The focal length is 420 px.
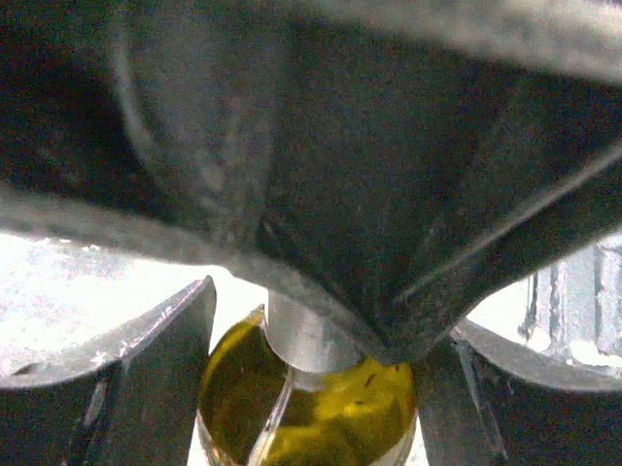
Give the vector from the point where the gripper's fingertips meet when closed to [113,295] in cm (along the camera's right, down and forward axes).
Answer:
(-17.7, 3.7, 22.9)

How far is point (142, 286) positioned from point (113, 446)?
0.33 metres

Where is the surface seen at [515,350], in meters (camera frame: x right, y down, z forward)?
(0.042, 0.024, 0.086)

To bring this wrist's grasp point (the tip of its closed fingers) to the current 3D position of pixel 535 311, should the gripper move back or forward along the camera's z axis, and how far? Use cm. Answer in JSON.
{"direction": "forward", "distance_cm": 15.7}

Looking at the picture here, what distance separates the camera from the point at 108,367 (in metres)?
0.07

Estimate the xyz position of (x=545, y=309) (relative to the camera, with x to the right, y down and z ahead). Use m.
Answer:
(0.173, 0.056, 0.305)

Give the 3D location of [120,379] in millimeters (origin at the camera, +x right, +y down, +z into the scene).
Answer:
(-33, 25, 72)

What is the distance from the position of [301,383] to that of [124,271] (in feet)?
1.07

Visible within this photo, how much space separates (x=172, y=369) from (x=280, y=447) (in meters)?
0.03

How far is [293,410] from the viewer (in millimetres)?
107

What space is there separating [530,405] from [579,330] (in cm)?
28.7

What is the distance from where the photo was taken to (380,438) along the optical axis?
0.11 m

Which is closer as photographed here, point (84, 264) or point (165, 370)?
point (165, 370)

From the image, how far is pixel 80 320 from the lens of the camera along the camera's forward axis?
37.3 centimetres

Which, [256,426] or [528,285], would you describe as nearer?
[256,426]

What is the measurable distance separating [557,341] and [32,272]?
0.46 meters

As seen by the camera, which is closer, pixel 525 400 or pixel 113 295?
pixel 525 400

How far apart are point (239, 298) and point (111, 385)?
288mm

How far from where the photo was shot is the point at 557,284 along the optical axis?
31.1cm

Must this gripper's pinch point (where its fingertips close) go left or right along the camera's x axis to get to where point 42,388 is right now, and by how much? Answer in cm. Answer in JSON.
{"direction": "left", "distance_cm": 3.2}

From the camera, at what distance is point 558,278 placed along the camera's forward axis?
313 mm

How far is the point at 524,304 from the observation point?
0.31 metres

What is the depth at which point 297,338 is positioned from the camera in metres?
0.10

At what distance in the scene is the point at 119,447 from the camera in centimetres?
7.2

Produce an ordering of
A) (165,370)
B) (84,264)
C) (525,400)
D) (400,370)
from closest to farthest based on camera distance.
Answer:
(525,400) < (165,370) < (400,370) < (84,264)

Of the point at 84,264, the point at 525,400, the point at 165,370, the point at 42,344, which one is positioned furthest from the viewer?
the point at 84,264

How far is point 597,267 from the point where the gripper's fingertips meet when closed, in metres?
0.27
